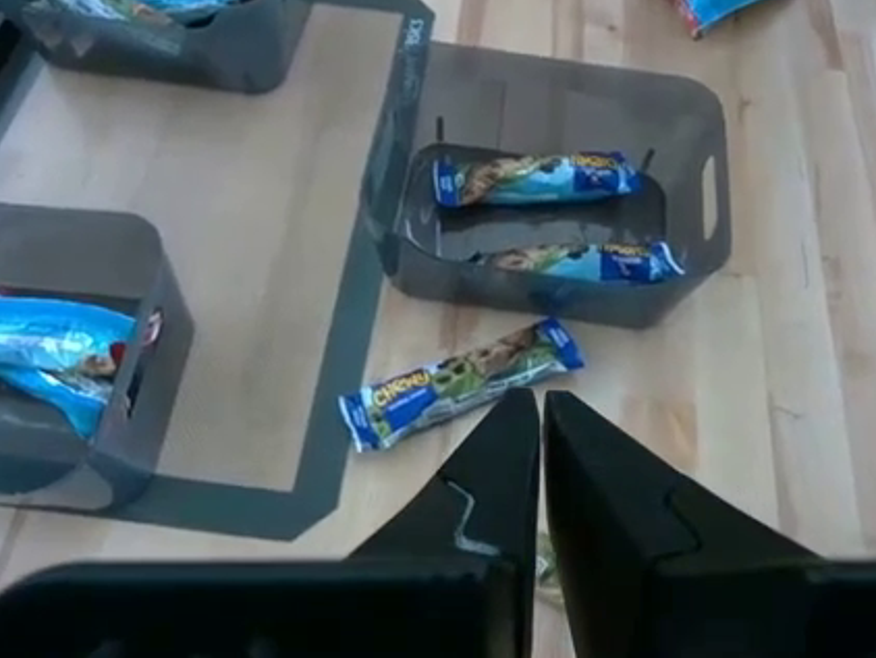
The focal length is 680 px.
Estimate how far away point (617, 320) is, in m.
0.404
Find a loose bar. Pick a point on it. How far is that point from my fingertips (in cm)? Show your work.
Where the fingertips would meet: at (541, 418), depth ≈ 11.0 cm
Loose bar: at (461, 382), depth ≈ 36.6 cm
Forward = object depth - fingertip depth = 36.6 - 11.0 = 25.6 cm
Right of the fingertips ≈ -1.9 cm
Down from the fingertips ≈ 2.5 cm
Straight-line distance = √(forward² + right² + down²) = √(25.6² + (-1.9)² + 2.5²) = 25.8 cm
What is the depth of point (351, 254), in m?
0.422
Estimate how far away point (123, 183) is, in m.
0.435
